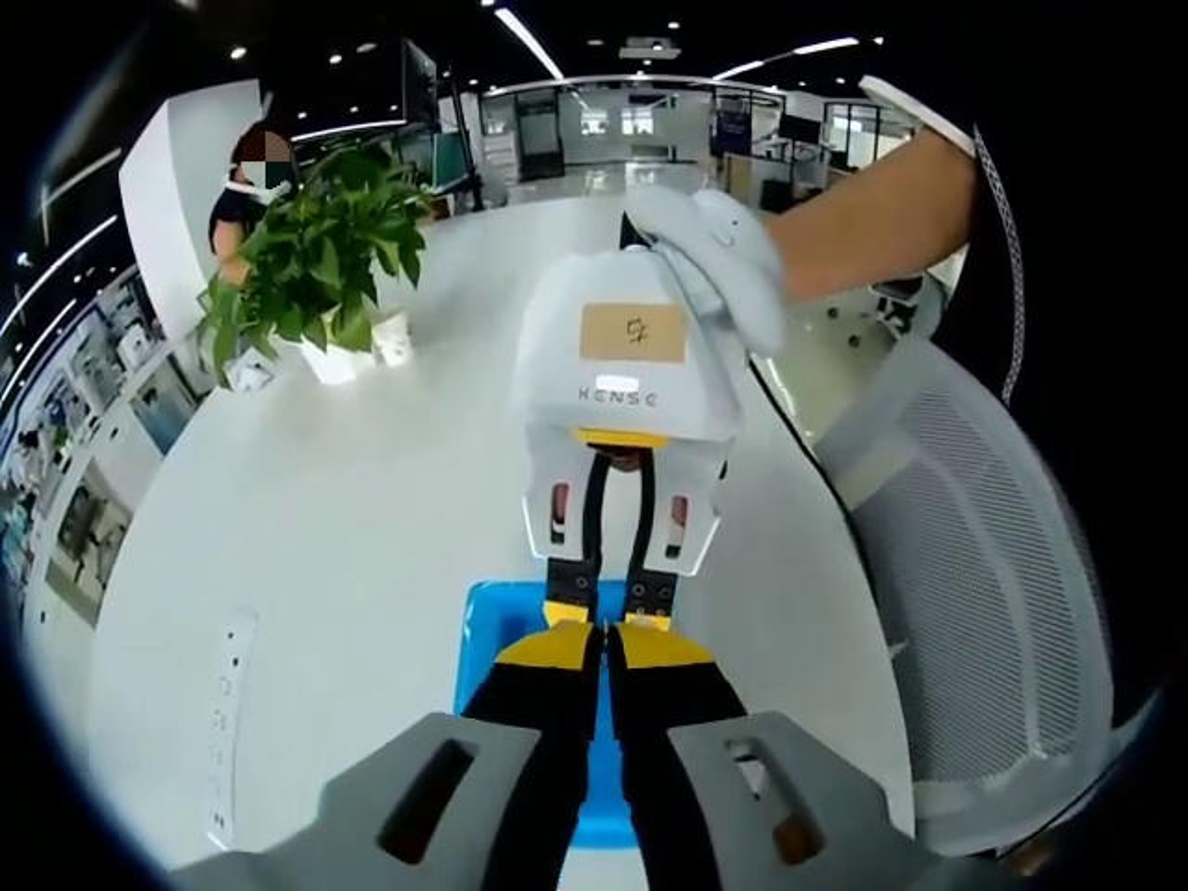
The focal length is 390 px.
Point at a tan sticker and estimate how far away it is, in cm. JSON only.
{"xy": [637, 333], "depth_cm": 9.3}
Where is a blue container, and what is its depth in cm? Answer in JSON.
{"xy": [502, 607], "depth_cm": 25.1}
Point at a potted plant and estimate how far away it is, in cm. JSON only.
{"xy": [316, 249], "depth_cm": 32.0}
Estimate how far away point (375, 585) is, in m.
0.287
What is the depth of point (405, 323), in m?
0.501
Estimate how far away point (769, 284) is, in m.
0.087
